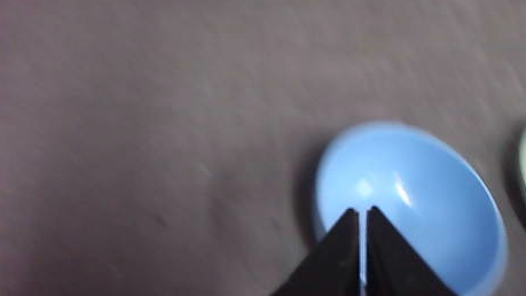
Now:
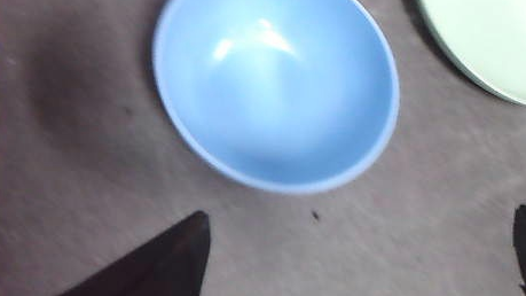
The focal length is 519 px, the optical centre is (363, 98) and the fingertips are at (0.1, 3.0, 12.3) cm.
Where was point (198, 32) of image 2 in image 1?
[349, 175]
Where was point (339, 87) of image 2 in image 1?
[449, 241]
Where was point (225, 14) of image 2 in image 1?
[370, 166]
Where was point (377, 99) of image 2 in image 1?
[483, 255]
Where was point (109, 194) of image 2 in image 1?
[247, 286]
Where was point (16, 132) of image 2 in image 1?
[194, 223]
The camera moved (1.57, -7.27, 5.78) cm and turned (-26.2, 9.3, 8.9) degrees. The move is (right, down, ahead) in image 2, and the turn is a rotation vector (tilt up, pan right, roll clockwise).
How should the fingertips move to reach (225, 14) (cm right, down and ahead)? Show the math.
Same point in image 1: (370, 166)
Lens distortion: small
With the camera's turn undone = (370, 166) rotated by (26.2, -9.3, -8.9) degrees = (274, -73)
Disparity in y = -73 − 14 = -87 px
Pixels from centre = -73 − 98 = -171 px
Depth = (focal length × move down − pixels from centre × move ahead) / disparity = (519 × (-7.27) − (-171) × 5.78) / (-87) = (-3773.13 − (-988.38)) / (-87) = -2784.75 / (-87) = 32.0 cm
Right of the camera = (x − centre x) × depth / focal length = (225 − 363) × 32.0 / 519 = -8.5 cm
Down from the camera = (y − centre y) × depth / focal length = (14 − 98) × 32.0 / 519 = -5.2 cm
From the fingertips = (right, down, depth) − fingertips = (-8.5, -5.2, 32.0) − (0.1, 3.0, 12.3) = (-8.6, -8.2, 19.7) cm
Between the fingers? no
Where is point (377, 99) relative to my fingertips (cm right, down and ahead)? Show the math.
Same point in image 1: (483, 255)
Lens distortion: small
With the camera's turn undone = (483, 255) rotated by (26.2, -9.3, -8.9) degrees = (397, -1)
Disparity in y = -1 − 99 = -100 px
Pixels from centre = -1 − 98 = -99 px
Depth = (focal length × move down − pixels from centre × move ahead) / disparity = (519 × (-7.27) − (-99) × 5.78) / (-100) = (-3773.13 − (-572.22)) / (-100) = -3200.91 / (-100) = 32.0 cm
Right of the camera = (x − centre x) × depth / focal length = (377 − 363) × 32.0 / 519 = 0.9 cm
Down from the camera = (y − centre y) × depth / focal length = (99 − 98) × 32.0 / 519 = 0.1 cm
From the fingertips = (right, down, depth) − fingertips = (0.9, 0.1, 32.0) − (0.1, 3.0, 12.3) = (0.8, -2.9, 19.7) cm
Between the fingers? no
